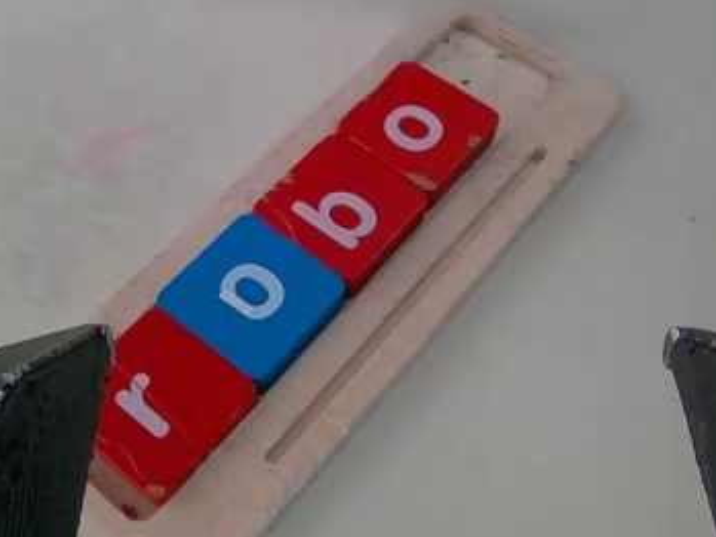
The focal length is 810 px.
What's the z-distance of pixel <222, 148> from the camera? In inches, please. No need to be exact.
around 8 in
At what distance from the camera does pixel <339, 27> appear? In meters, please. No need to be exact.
around 0.22 m
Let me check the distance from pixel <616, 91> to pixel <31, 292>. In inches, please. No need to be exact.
around 6 in
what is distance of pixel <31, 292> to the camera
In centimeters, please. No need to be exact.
around 17 cm
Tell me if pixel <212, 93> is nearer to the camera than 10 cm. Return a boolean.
false
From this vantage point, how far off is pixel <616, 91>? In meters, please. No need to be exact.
around 0.21 m
